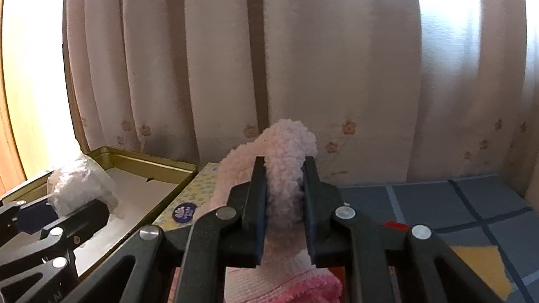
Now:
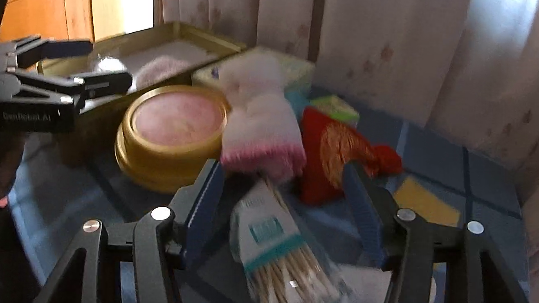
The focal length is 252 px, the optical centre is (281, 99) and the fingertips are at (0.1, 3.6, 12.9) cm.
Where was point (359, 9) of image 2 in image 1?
[309, 90]
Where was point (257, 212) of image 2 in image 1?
out of view
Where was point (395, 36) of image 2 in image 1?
[354, 105]
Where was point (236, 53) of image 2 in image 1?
[191, 176]
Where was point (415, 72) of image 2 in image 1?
[384, 135]
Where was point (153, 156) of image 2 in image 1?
out of view
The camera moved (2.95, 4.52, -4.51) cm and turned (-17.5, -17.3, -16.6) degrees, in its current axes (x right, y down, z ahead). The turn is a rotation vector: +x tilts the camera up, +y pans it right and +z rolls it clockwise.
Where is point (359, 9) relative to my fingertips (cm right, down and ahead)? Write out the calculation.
Same point in image 1: (309, 90)
Lens distortion: too large to triangulate
Depth by eye ≈ 30.7 cm
Right of the camera ≈ 10.3 cm
Down from the camera ≈ -11.9 cm
Offset = (right, down, depth) − fingertips = (10.3, -11.9, 30.7) − (0.1, 3.6, 12.9) = (10.2, -15.5, 17.8) cm
Between the fingers? no
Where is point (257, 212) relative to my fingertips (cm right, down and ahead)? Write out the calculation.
Same point in image 1: out of view, so can't triangulate
Depth by eye ≈ 14.0 cm
Right of the camera ≈ -1.4 cm
Down from the camera ≈ 6.8 cm
Offset = (right, down, depth) − fingertips = (-1.4, 6.8, 14.0) − (0.1, 3.6, 12.9) = (-1.5, 3.2, 1.1) cm
Between the fingers? no
